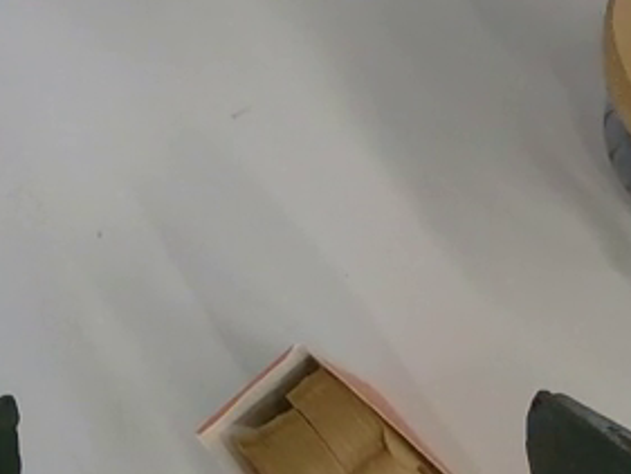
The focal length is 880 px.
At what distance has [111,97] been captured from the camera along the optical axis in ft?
1.74

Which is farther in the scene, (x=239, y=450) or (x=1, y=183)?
(x=1, y=183)

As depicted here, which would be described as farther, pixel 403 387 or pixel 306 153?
pixel 306 153

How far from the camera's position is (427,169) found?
463 mm

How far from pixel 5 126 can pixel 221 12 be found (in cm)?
15.3

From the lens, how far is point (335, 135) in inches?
18.99

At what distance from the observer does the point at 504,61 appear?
1.527 ft

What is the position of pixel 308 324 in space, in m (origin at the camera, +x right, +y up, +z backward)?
(-0.004, -0.047, -0.461)

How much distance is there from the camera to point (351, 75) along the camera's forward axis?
1.602ft

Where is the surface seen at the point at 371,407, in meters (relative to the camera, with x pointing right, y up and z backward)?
(0.020, -0.063, -0.320)

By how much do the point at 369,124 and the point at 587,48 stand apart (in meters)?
0.12

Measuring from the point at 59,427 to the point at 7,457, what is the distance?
36.8cm

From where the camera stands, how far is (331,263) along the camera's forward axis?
0.47 m

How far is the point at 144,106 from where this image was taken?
1.709 ft

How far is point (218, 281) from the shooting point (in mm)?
481

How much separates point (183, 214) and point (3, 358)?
0.14m

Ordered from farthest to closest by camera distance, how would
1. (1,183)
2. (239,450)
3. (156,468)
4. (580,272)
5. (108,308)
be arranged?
(1,183) → (108,308) → (156,468) → (580,272) → (239,450)

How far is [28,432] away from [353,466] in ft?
0.81

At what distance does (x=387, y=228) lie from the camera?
46.2 centimetres

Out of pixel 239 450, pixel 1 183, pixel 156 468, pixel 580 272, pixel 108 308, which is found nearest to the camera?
pixel 239 450

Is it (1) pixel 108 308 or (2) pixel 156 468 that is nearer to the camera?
(2) pixel 156 468

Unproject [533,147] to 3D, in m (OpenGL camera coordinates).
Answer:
(0.109, 0.044, -0.450)

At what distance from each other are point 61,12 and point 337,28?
18.1 centimetres
